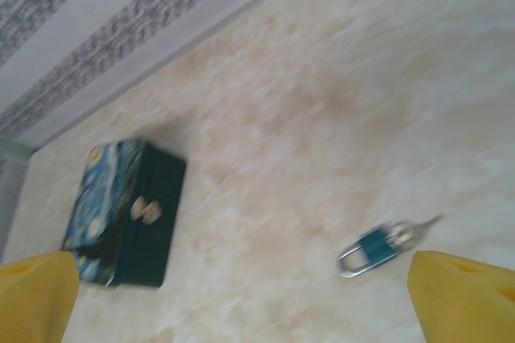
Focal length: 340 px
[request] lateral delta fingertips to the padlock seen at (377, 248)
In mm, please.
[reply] 109 mm right
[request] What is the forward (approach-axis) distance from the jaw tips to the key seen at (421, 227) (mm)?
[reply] 137 mm
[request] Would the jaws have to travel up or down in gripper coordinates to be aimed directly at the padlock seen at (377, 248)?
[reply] down
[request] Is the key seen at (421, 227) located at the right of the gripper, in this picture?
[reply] yes
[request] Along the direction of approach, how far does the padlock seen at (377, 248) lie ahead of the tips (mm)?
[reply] 134 mm
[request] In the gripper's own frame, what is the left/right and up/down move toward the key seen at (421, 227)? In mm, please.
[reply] 141 mm right and 103 mm down
